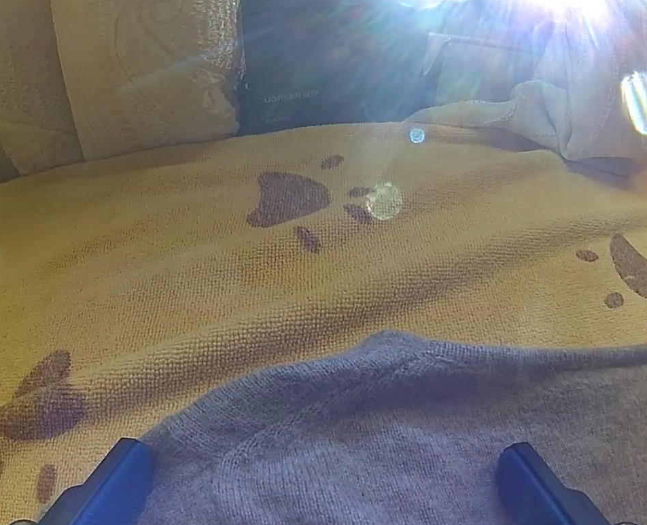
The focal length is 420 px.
Input: Estimate the camera's range to the surface at <59, 485>. Report lengths in centimeters.
Output: Roughly 9.6 centimeters from the viewpoint.
Input: How much distance separates the camera from the surface at <625, 104>, in centimeters?
Output: I'd say 18.2 centimeters.
Input: Compute the depth of the surface at <160, 445> in camera coordinates. Report lengths in centimeters.
Output: Maybe 9.9 centimeters.
Input: Estimate the real-world distance between the surface at <160, 445> and the surface at <568, 125>. Report lengths in centimeters.
Output: About 25.8 centimeters apart.
Input: Please compute the straight-line distance between the surface at <247, 45> and the surface at <177, 195>. Report lengths in centimeters.
Output: 8.4 centimeters or so.
